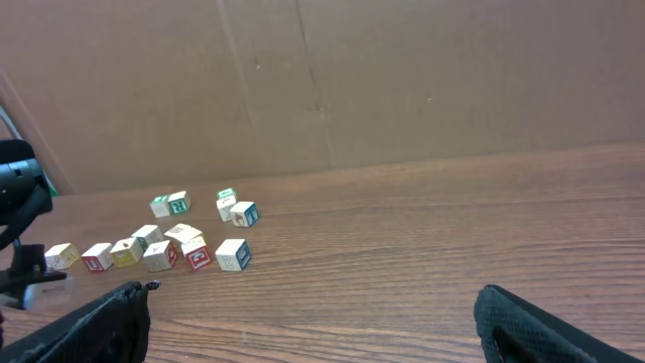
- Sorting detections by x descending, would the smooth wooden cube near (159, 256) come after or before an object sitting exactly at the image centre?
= after
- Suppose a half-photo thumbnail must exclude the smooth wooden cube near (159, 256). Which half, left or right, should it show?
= right
